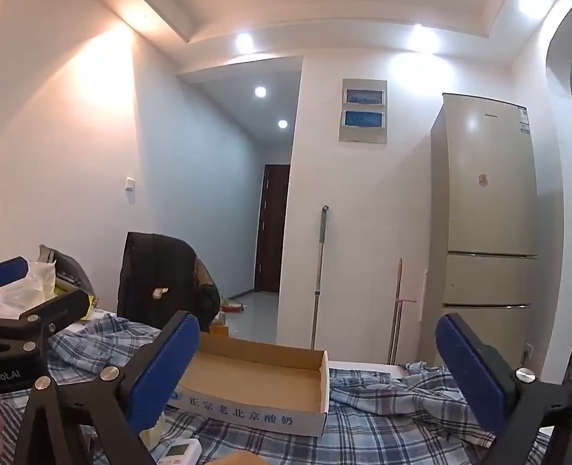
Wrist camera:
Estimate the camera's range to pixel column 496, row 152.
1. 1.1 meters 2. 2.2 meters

1.

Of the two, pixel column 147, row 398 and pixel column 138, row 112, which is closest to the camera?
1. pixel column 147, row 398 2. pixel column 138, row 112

1.

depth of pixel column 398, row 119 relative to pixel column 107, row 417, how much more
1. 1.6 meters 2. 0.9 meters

1.

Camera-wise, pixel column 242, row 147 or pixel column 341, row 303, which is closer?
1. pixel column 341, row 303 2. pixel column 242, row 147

1.

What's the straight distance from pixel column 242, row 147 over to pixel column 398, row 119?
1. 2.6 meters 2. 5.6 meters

1.

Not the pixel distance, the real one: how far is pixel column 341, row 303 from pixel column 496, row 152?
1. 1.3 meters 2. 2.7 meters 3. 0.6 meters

1.

